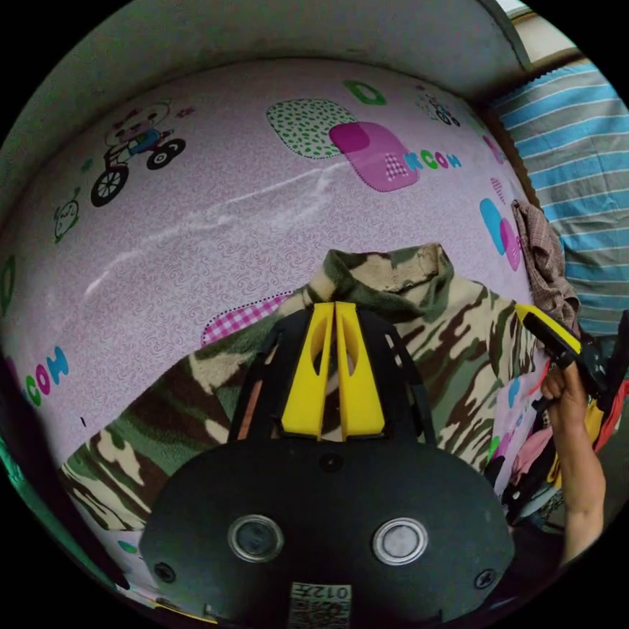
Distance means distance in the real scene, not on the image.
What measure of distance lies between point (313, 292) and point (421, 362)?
0.489ft

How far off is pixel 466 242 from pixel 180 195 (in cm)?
39.0

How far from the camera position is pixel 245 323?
0.166 metres

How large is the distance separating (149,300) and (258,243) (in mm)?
109

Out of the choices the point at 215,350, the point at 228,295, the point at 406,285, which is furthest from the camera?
the point at 406,285

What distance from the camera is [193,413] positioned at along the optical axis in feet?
0.443

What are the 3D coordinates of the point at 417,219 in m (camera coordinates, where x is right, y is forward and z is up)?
(0.134, 0.227, 0.124)

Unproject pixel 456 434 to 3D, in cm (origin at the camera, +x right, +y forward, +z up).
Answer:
(21.5, 23.3, -18.6)

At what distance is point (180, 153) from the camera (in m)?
0.148

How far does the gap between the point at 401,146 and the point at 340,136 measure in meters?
0.111

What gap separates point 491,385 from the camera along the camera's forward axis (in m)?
0.244

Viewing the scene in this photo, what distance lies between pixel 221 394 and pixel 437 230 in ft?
1.043

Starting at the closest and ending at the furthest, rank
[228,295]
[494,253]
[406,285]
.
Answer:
[228,295], [406,285], [494,253]

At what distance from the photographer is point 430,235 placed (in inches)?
9.15

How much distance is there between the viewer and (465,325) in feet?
0.763

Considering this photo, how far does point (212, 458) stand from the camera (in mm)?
47

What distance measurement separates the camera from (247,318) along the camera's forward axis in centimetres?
16.7

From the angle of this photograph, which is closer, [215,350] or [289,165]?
[215,350]

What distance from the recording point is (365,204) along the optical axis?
0.204 meters

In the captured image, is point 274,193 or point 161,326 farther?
point 274,193

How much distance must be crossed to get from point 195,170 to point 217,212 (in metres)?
0.061

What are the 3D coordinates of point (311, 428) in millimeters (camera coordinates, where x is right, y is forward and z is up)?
(-1, 63, -38)
